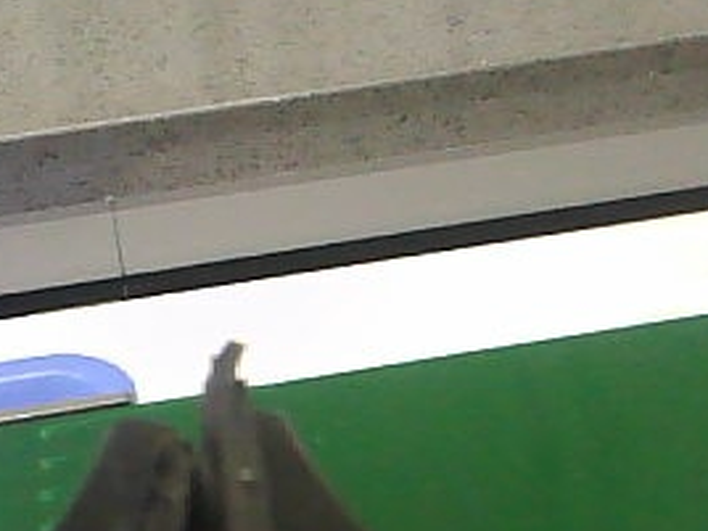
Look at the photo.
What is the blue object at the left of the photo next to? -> The blue object is next to the white strip, at the edge of the green surface.
Tell me the distance from the camera to pixel [616, 389]. Round it. -> Its depth is about 17 inches.
Which lies at the greater depth: pixel [482, 228] or pixel [437, 360]? -> The farther one is pixel [482, 228].
what is distance of the point @ [537, 474] to the camera
Round it. -> About 16 inches.
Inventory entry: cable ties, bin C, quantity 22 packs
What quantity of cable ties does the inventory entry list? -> The entry lists 22 packs of cable ties.
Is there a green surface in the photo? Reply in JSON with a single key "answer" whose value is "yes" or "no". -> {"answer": "yes"}
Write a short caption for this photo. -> Gripper over a green surface
Please determine how far apart pixel [40, 43] and the point @ [537, 474] are. Round it. -> 15 inches or so.
